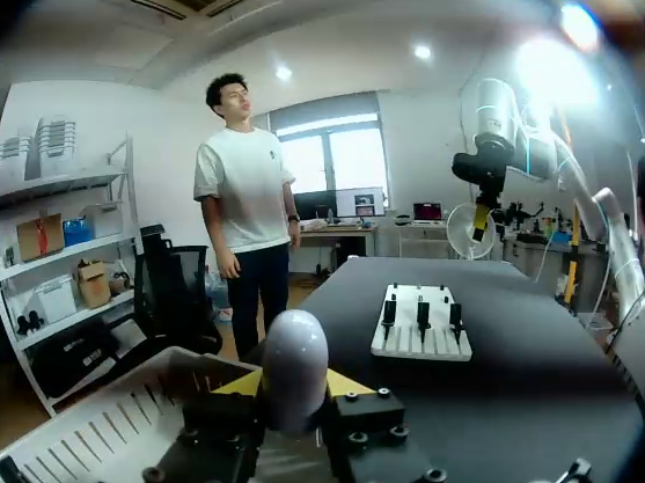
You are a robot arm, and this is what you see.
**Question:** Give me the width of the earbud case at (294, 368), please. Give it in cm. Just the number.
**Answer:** 2.4

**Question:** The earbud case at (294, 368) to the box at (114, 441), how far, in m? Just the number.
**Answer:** 0.247

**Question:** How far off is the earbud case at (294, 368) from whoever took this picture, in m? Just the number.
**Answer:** 0.081

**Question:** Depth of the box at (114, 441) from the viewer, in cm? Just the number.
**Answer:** 15.9

